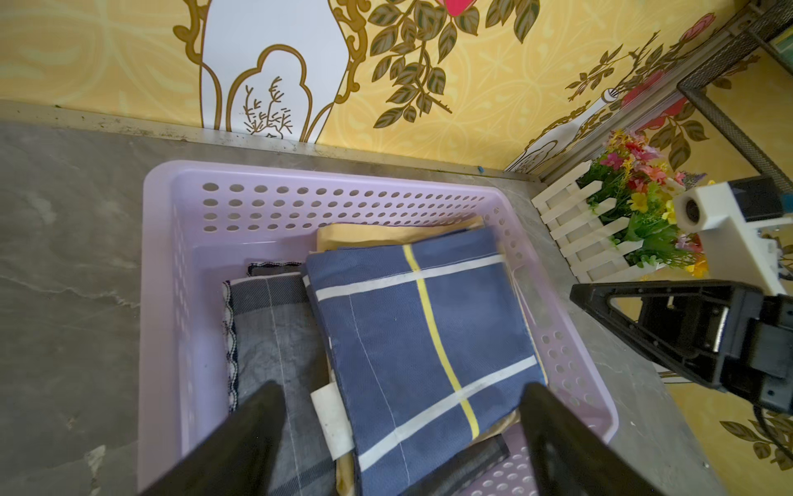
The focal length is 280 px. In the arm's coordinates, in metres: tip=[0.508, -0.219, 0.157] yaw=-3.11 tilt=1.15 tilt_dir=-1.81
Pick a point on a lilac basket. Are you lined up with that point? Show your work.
Lilac basket: pixel (227, 215)
Spot straight below the gripper: (301, 421)
Offset right in the image: about -0.082 m
Offset up in the image: about 0.119 m
Image right, in the arm's axes = (cos(yaw), sin(yaw)) = (cos(-3.11), sin(-3.11)) = (-1.000, -0.032)
Image up, in the arm's axes = (-sin(yaw), cos(yaw)) = (0.032, -1.000)
Move = offset right * image right + offset up * image up = -0.082 * (-1.000, -0.032) + 0.119 * (0.032, -1.000) = (0.086, -0.116) m
Target = tip + move = (0.508, -0.219) + (0.086, -0.116) = (0.594, -0.335) m
Length of the move = sqrt(0.086^2 + (-0.116)^2) = 0.144 m
Lined up (within 0.02 m)? 0.144 >= 0.02, so no
